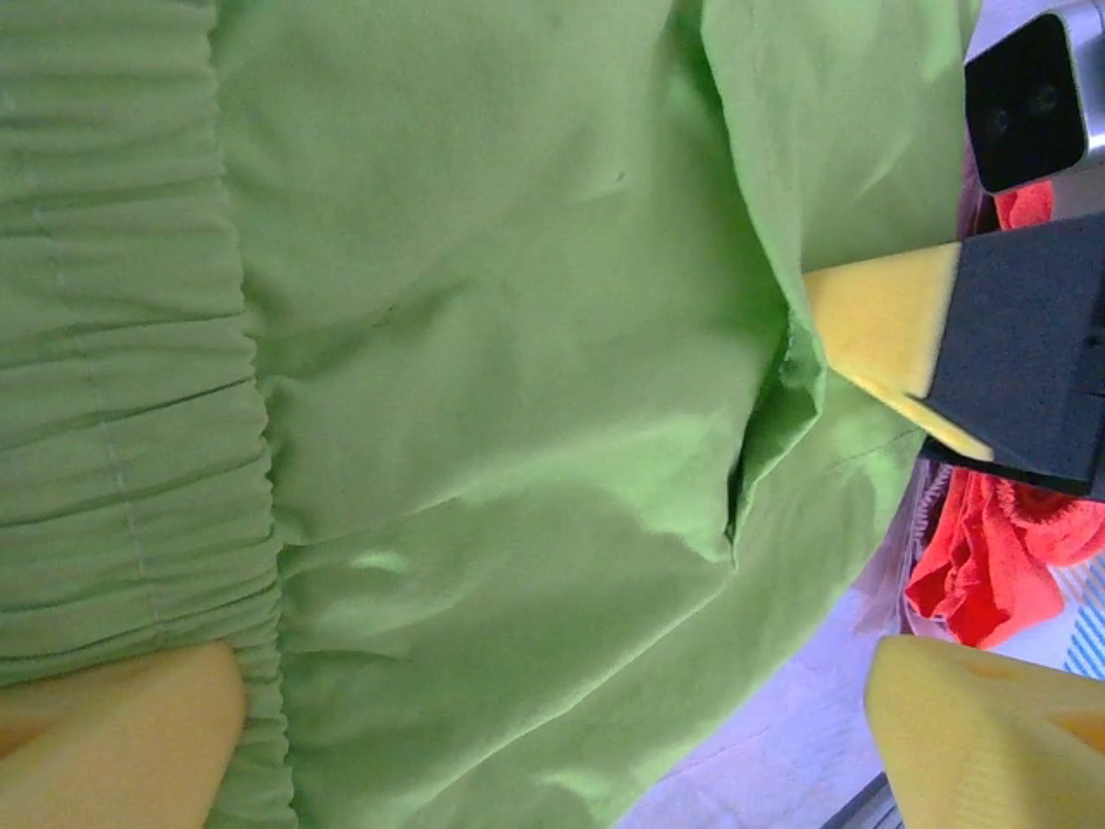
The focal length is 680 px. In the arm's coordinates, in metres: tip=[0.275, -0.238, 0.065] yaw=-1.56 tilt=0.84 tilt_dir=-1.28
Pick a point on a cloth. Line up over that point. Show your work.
Cloth: at (484, 398)
Going straight down, the gripper lands at: (451, 620)
Error right in the picture ~ 0.005 m
Error up in the picture ~ 0.035 m
Picture right, in the arm's axes = (cos(yaw), sin(yaw)) = (cos(-1.56), sin(-1.56)) = (0.011, -1.000)
Picture up, in the arm's axes = (-sin(yaw), cos(yaw)) = (1.000, 0.011)
Move = error right * picture right + error up * picture up = 0.005 * (0.011, -1.000) + 0.035 * (1.000, 0.011) = (0.035, -0.005) m
Goal = tip + move = (0.275, -0.238) + (0.035, -0.005) = (0.310, -0.243) m
Distance to move = sqrt(0.035**2 + (-0.005)**2) = 0.035 m
Lined up before the move (within 0.02 m)? 0.035 >= 0.02, so no
